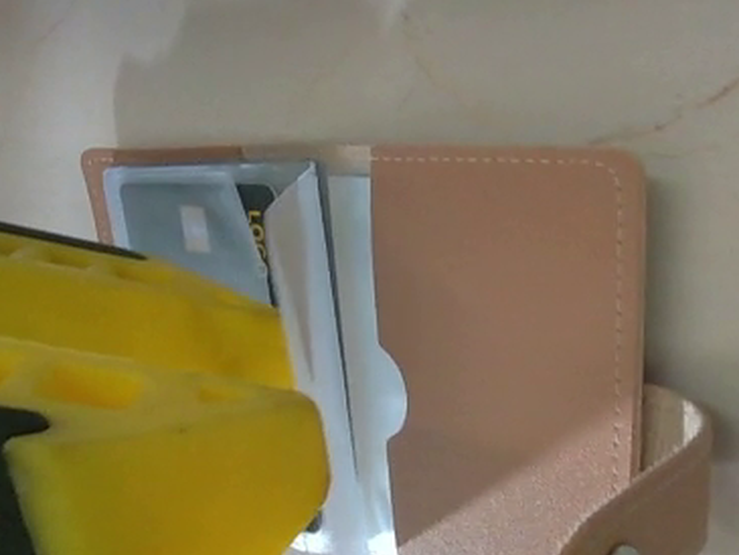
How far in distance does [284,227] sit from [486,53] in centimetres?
5.4

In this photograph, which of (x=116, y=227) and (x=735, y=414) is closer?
(x=735, y=414)

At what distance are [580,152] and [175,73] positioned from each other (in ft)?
0.36

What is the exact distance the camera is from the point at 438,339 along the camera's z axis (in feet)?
0.52

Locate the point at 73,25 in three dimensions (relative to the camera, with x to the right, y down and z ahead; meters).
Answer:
(-0.079, -0.067, 0.223)

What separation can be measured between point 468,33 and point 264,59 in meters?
0.05

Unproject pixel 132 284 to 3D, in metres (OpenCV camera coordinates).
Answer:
(-0.038, 0.001, 0.132)

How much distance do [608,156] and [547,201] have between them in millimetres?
13

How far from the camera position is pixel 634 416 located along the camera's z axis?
13.7 cm

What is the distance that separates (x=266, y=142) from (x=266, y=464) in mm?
111

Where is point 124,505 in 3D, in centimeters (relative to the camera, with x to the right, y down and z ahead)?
(-2.4, 2.2, 7.7)

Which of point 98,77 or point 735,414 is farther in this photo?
point 98,77

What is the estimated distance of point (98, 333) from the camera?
0.425 feet

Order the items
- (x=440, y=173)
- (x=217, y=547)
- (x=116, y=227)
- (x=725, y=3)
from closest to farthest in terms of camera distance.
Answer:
(x=217, y=547), (x=725, y=3), (x=440, y=173), (x=116, y=227)

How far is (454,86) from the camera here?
0.503 ft

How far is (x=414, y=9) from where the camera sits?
0.508ft

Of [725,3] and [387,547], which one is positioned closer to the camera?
[725,3]

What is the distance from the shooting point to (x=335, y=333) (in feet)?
0.57

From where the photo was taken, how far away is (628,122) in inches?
5.25

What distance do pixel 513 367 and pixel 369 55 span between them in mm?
69

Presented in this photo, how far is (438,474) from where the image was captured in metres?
0.17

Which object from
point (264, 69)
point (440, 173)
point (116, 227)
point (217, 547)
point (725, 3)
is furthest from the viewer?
point (116, 227)

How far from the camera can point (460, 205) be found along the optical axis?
15.1 centimetres
